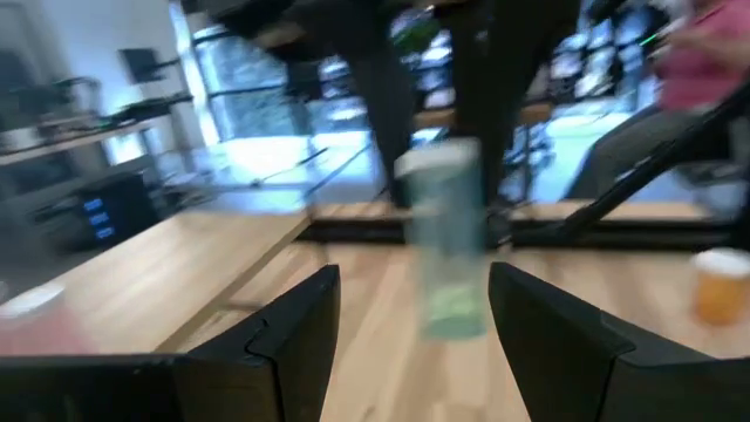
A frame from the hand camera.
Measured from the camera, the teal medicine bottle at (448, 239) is 12.6 cm away.
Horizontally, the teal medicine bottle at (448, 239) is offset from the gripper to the right.
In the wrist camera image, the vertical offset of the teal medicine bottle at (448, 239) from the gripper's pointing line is 0.4 cm up.
